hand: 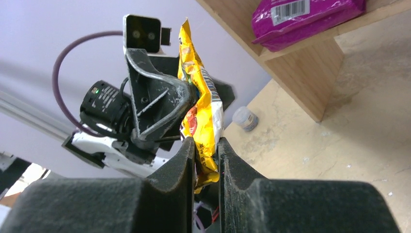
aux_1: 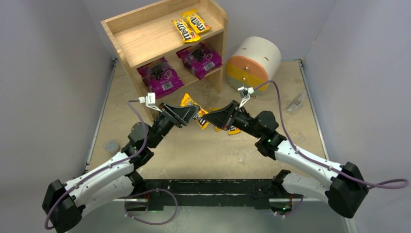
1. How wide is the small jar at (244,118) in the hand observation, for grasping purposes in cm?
roughly 7.5 centimeters
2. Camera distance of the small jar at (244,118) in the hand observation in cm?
roughly 61.5 centimeters
